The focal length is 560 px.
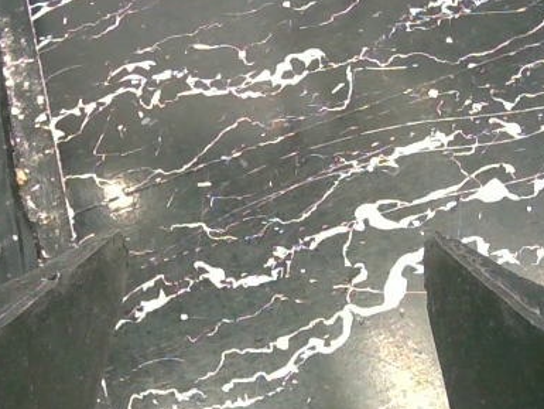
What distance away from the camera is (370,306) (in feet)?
1.040

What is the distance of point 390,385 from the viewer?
298mm

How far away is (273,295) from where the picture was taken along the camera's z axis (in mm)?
327

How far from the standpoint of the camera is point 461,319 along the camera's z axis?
120mm

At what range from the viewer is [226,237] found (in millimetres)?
346

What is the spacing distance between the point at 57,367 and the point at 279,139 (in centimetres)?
27.8

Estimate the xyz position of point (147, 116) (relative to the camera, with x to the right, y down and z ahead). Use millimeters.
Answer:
(-89, -63, 393)

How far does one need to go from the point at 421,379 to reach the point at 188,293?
0.140 meters

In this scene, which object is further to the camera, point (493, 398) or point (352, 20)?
point (352, 20)

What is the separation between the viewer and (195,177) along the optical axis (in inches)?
14.44

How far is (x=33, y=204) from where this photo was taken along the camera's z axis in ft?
1.250

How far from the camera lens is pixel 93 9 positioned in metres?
0.446

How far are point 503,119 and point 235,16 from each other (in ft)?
0.698

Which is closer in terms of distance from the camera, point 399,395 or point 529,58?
point 399,395

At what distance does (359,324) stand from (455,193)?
0.101 metres

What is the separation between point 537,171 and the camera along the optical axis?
33.9 centimetres

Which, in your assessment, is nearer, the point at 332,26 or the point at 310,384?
the point at 310,384

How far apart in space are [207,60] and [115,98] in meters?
0.073

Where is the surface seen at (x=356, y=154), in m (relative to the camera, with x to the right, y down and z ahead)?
(0.055, -0.032, 0.359)

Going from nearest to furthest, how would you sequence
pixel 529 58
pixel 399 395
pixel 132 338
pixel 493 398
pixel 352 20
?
pixel 493 398 < pixel 399 395 < pixel 132 338 < pixel 529 58 < pixel 352 20

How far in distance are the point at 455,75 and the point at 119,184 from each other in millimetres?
241

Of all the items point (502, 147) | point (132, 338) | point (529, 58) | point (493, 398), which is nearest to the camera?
point (493, 398)

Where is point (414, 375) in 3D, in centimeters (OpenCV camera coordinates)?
(7.6, 9.1, 29.9)
